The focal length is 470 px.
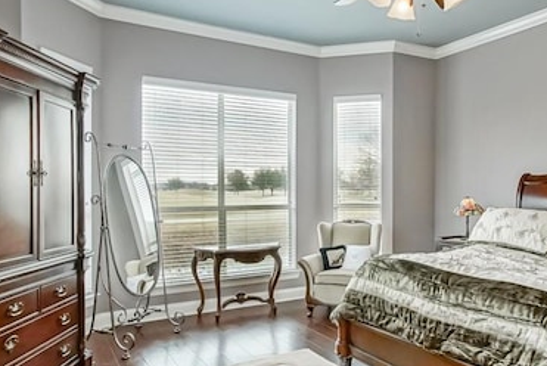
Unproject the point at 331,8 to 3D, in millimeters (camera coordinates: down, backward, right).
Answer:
(-1644, -4454, 548)

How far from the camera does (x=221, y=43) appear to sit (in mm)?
5208

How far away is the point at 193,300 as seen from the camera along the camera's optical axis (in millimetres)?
5076

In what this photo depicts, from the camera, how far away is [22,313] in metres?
2.85

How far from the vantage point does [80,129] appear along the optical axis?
356 centimetres

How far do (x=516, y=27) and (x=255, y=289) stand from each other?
394 cm

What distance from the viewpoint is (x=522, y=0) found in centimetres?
417

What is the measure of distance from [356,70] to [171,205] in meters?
2.65

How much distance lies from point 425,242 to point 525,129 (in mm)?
1747

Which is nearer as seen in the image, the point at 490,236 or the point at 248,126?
the point at 490,236

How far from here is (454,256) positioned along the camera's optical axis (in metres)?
3.50

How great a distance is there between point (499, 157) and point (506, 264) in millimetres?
2171

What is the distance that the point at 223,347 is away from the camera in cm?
398

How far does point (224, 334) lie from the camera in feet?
14.2

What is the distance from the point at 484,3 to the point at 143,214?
370 cm

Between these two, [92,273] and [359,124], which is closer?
[92,273]

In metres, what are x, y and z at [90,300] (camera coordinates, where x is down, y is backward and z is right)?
(1.07, -4.42, -1.66)

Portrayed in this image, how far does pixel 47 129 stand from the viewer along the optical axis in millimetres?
3153

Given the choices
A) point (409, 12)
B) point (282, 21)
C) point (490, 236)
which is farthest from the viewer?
point (282, 21)

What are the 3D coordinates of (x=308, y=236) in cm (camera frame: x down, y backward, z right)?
(65, -569, 43)

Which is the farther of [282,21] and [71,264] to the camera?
[282,21]

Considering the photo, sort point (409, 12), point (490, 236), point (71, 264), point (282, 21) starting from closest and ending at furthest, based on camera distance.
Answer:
point (409, 12)
point (71, 264)
point (490, 236)
point (282, 21)

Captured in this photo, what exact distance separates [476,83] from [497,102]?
373 millimetres
